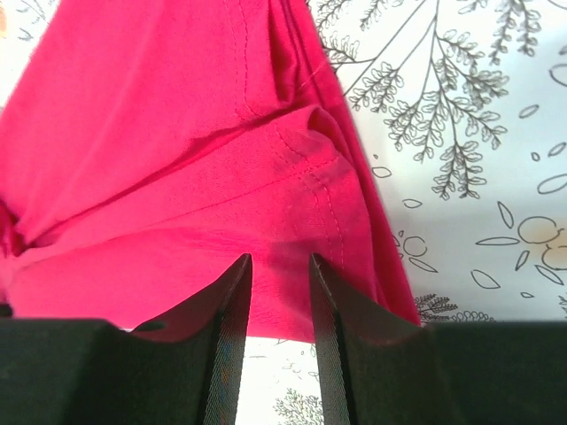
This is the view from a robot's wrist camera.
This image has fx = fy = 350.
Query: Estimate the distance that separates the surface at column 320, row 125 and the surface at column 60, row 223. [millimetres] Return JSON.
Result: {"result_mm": 262}
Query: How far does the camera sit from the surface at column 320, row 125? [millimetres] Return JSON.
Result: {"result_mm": 127}
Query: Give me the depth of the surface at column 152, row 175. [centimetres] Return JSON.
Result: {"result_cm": 20}
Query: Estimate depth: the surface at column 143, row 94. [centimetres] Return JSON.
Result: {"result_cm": 18}
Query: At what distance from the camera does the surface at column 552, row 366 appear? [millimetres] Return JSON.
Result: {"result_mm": 31}
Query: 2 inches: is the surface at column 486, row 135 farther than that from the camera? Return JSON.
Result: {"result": true}
